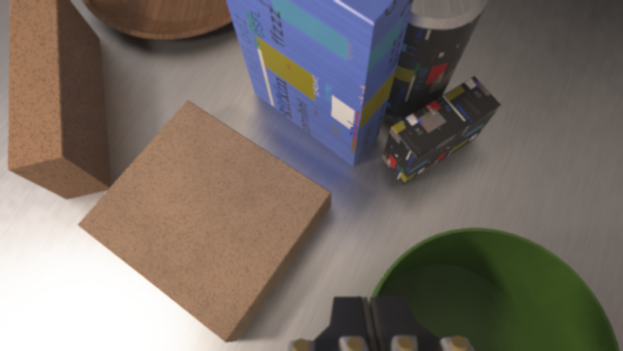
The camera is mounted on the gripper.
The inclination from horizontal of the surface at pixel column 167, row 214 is 0°.
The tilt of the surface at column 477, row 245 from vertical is 3°.
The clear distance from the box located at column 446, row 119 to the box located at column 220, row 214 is 0.057 metres.
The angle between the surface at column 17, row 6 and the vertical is 90°.
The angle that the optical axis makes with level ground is 70°.
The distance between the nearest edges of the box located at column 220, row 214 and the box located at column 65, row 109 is 0.020 metres.
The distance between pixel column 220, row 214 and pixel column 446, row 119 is 0.172 metres.
